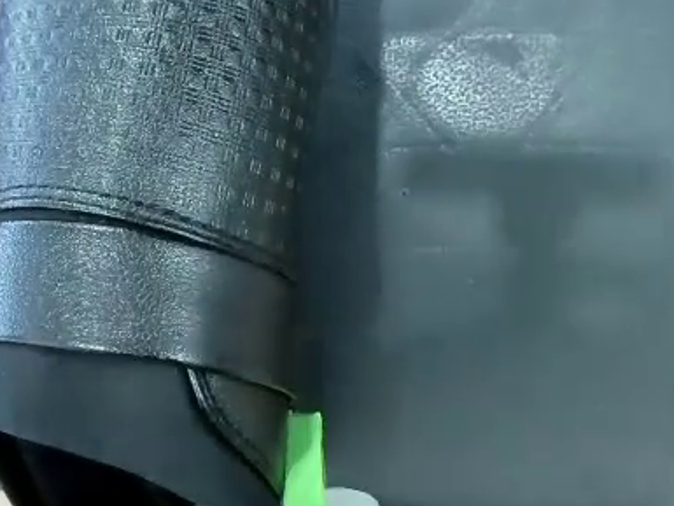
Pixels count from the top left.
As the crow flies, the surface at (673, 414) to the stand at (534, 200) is 89 mm.
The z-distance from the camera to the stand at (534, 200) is 191 mm.
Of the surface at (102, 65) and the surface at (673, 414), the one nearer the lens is the surface at (102, 65).
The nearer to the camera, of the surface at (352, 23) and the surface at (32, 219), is the surface at (32, 219).
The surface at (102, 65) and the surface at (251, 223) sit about 37 mm from each other.
